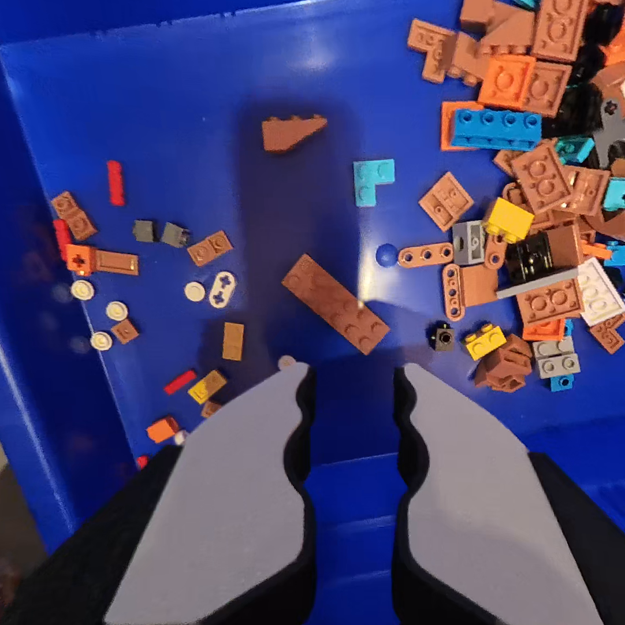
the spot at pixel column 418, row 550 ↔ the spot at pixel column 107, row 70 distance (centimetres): 20.1
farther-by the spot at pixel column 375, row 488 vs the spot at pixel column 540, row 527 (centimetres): 11.8
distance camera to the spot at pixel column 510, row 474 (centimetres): 8.1
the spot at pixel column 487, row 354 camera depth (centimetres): 20.0
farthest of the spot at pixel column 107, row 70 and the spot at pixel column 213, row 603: spot at pixel column 107, row 70
